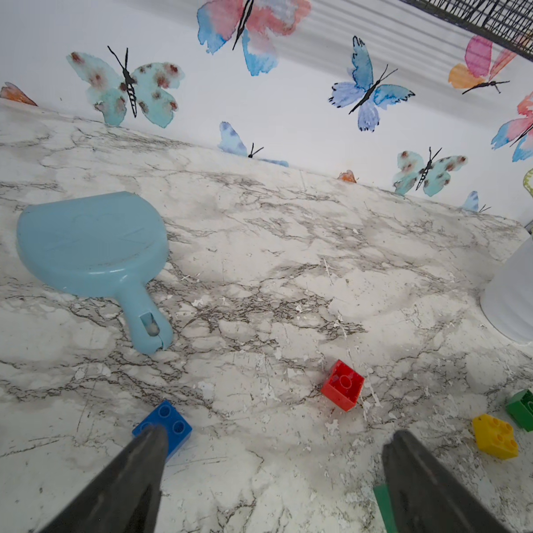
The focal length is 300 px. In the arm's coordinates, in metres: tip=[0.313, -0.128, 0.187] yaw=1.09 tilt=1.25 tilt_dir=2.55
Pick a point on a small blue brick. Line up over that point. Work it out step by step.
Small blue brick: at (181, 434)
Spot straight below the gripper: (196, 516)
Gap right in the picture ≈ -0.022 m
Gap up in the picture ≈ 0.043 m
Picture right, in the arm's axes = (cos(yaw), sin(yaw)) = (cos(1.09), sin(1.09)) = (0.462, 0.887)
Picture up, in the arm's axes = (-sin(yaw), cos(yaw)) = (-0.887, 0.462)
Move = gap right * picture right + gap up * picture up = -0.022 * (0.462, 0.887) + 0.043 * (-0.887, 0.462) = (-0.048, 0.000) m
Goal = tip + move = (0.313, -0.128) + (-0.048, 0.000) = (0.265, -0.128) m
Distance to move = sqrt((-0.048)^2 + 0.000^2) = 0.048 m
Lined up already (within 0.02 m)? 0.048 >= 0.02, so no
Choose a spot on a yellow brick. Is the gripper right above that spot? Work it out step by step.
Yellow brick: at (495, 431)
Spot straight below the gripper: (196, 516)
Gap right in the picture ≈ 0.297 m
Gap up in the picture ≈ 0.074 m
Picture right, in the arm's axes = (cos(yaw), sin(yaw)) = (cos(1.09), sin(1.09)) = (0.462, 0.887)
Picture up, in the arm's axes = (-sin(yaw), cos(yaw)) = (-0.887, 0.462)
Move = gap right * picture right + gap up * picture up = 0.297 * (0.462, 0.887) + 0.074 * (-0.887, 0.462) = (0.072, 0.298) m
Goal = tip + move = (0.313, -0.128) + (0.072, 0.298) = (0.385, 0.170) m
Distance to move = sqrt(0.072^2 + 0.298^2) = 0.307 m
Lined up (within 0.02 m)? 0.307 >= 0.02, so no
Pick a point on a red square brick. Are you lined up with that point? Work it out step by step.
Red square brick: at (344, 383)
Spot straight below the gripper: (196, 516)
Gap right in the picture ≈ 0.127 m
Gap up in the picture ≈ 0.101 m
Picture right, in the arm's axes = (cos(yaw), sin(yaw)) = (cos(1.09), sin(1.09)) = (0.462, 0.887)
Picture up, in the arm's axes = (-sin(yaw), cos(yaw)) = (-0.887, 0.462)
Move = gap right * picture right + gap up * picture up = 0.127 * (0.462, 0.887) + 0.101 * (-0.887, 0.462) = (-0.031, 0.159) m
Goal = tip + move = (0.313, -0.128) + (-0.031, 0.159) = (0.282, 0.031) m
Distance to move = sqrt((-0.031)^2 + 0.159^2) = 0.162 m
Lined up (within 0.02 m)? 0.162 >= 0.02, so no
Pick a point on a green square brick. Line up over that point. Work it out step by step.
Green square brick: at (524, 407)
Spot straight below the gripper: (196, 516)
Gap right in the picture ≈ 0.351 m
Gap up in the picture ≈ 0.102 m
Picture right, in the arm's axes = (cos(yaw), sin(yaw)) = (cos(1.09), sin(1.09)) = (0.462, 0.887)
Picture up, in the arm's axes = (-sin(yaw), cos(yaw)) = (-0.887, 0.462)
Move = gap right * picture right + gap up * picture up = 0.351 * (0.462, 0.887) + 0.102 * (-0.887, 0.462) = (0.072, 0.358) m
Goal = tip + move = (0.313, -0.128) + (0.072, 0.358) = (0.385, 0.230) m
Distance to move = sqrt(0.072^2 + 0.358^2) = 0.365 m
Lined up already (within 0.02 m)? 0.365 >= 0.02, so no
